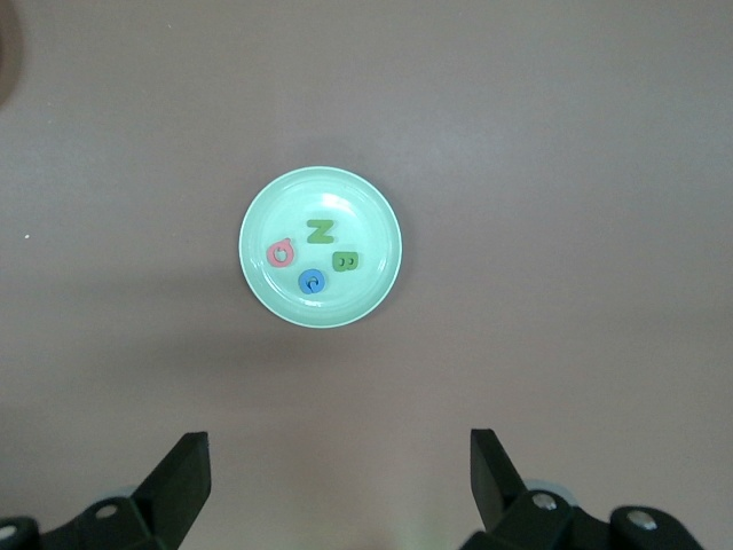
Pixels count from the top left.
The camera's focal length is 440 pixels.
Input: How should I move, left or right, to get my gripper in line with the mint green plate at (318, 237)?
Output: left
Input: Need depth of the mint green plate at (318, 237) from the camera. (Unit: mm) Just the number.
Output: 560
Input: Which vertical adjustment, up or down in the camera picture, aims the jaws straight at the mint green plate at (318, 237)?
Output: up
